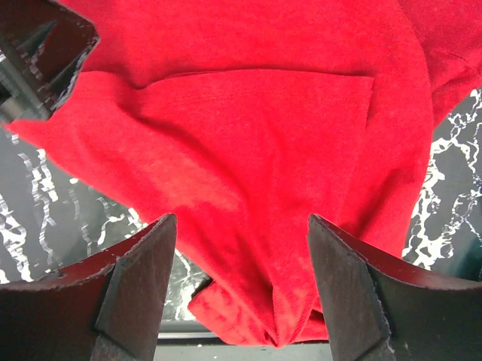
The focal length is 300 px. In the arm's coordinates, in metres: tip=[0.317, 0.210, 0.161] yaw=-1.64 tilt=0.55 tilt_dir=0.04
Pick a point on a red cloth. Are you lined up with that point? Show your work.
Red cloth: pixel (243, 116)
Where the gripper would land: (252, 158)
Offset right in the picture ≈ -0.009 m
Offset up in the picture ≈ 0.038 m
Picture right, in the arm's axes = (cos(yaw), sin(yaw)) = (cos(-1.64), sin(-1.64)) = (-0.069, -0.998)
Picture up, in the arm's axes = (-sin(yaw), cos(yaw)) = (0.998, -0.069)
Move = offset right · picture right + offset up · picture up = -0.009 · (-0.069, -0.998) + 0.038 · (0.998, -0.069) = (0.039, 0.006) m
Goal = tip + move = (0.317, 0.210) + (0.039, 0.006) = (0.356, 0.216) m
Length of the move = √(0.039² + 0.006²) = 0.039 m
Lined up (within 0.02 m)? 0.039 ≥ 0.02, so no
